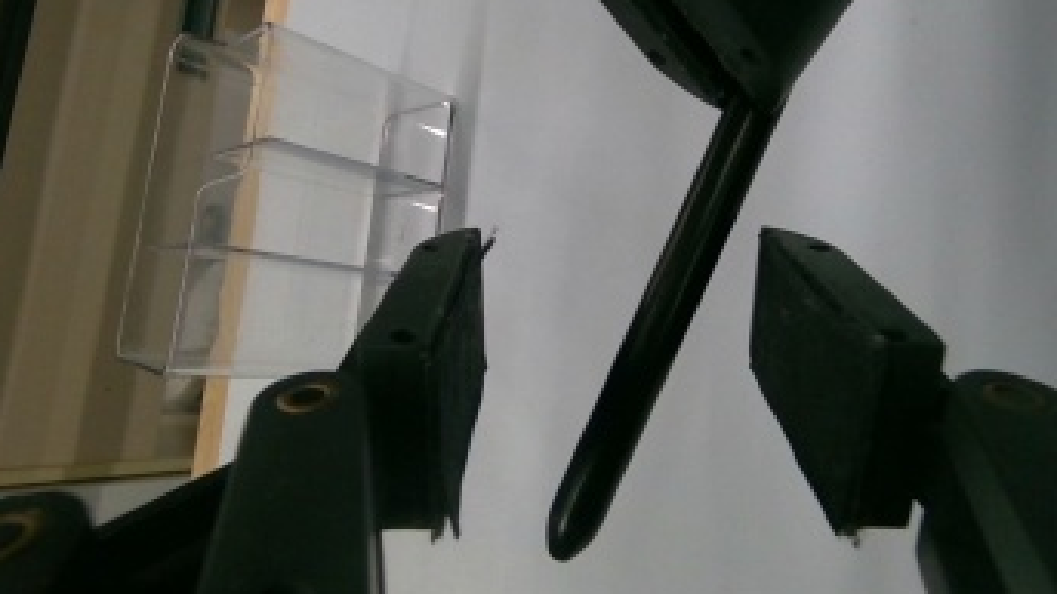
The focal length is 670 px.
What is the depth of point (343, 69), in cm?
26.1
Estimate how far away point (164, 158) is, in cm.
26.3
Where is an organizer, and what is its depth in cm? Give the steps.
Position in the image: (300, 143)
Opposite edges: (262, 374), (321, 44)
Span in the image = √((321 − 262)² + (374 − 44)²) = 335 px
Actual span ≈ 12.5 cm
Depth = focal length × actual span ÷ span in the image = 670 × 12.5 ÷ 335 = 25.0 cm
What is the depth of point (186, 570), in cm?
6.2
